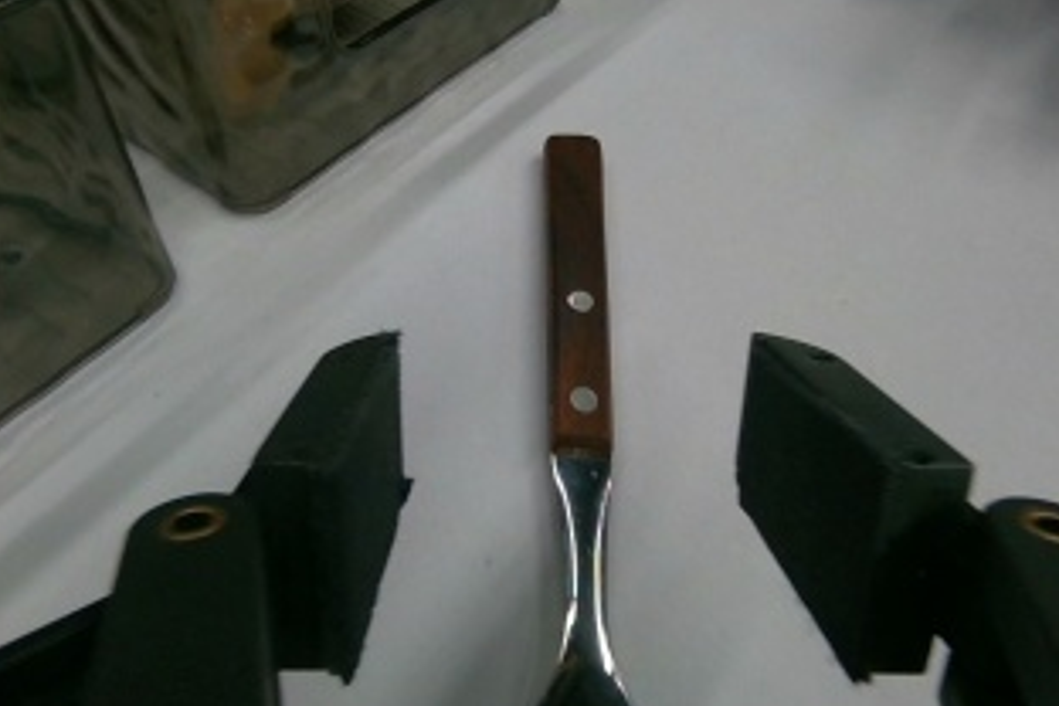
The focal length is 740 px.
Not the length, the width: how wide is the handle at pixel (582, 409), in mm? Around 13 mm
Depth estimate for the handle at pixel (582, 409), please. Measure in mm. Around 154 mm
